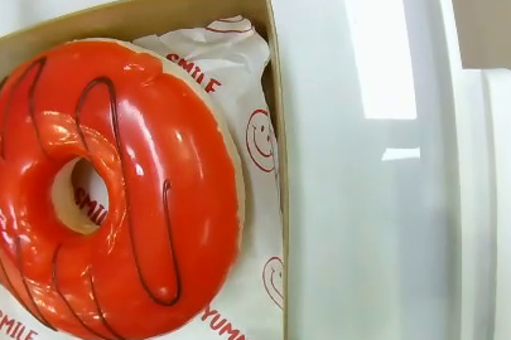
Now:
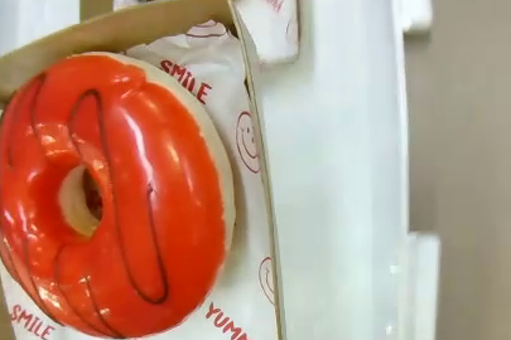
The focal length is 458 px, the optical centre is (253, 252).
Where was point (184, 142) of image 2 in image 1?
moved
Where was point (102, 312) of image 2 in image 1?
moved
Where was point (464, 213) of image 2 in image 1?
out of view
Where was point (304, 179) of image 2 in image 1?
hidden
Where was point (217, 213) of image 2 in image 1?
moved
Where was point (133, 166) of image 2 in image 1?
moved
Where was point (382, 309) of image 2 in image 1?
[411, 211]
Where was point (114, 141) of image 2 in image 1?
moved
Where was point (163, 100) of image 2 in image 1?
moved
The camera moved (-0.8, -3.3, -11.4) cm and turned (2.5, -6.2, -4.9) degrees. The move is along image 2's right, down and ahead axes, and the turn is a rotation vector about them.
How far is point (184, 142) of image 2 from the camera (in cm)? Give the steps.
Same point in image 1: it moved, so can't triangulate
Depth ≈ 11.2 cm
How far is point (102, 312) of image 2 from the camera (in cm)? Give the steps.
Same point in image 1: it moved, so can't triangulate
Depth ≈ 12.9 cm
